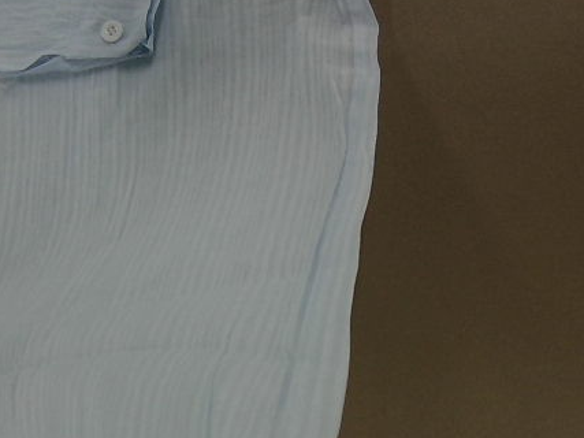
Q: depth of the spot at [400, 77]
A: Approximately 0.322 meters.
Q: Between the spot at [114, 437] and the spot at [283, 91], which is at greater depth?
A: Looks like the spot at [283, 91].
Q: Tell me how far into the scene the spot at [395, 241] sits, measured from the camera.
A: It's 0.319 meters away.
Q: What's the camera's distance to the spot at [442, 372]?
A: I'd say 0.312 meters.
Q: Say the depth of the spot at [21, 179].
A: Maybe 0.357 meters.
